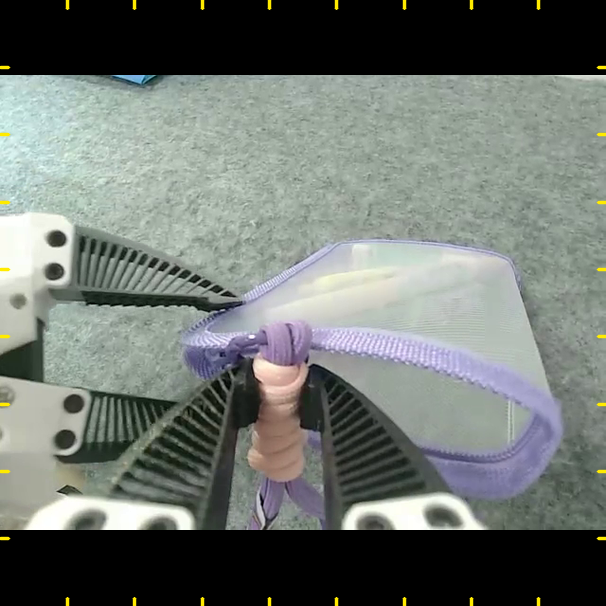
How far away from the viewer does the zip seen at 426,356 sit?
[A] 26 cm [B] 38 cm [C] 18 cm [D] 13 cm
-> D
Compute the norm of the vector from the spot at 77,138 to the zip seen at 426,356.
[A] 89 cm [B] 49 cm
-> B
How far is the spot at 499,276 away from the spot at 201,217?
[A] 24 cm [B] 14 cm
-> A
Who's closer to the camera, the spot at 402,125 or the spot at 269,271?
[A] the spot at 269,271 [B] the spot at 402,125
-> A
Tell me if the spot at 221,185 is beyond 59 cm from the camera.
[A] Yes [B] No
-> B
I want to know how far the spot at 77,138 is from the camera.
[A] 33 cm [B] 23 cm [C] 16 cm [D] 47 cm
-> D
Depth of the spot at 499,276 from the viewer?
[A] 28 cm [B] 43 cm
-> A
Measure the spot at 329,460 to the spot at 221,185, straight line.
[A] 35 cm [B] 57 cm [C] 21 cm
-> A
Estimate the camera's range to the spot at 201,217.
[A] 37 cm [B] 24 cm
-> A
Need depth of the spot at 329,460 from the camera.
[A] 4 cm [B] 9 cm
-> B
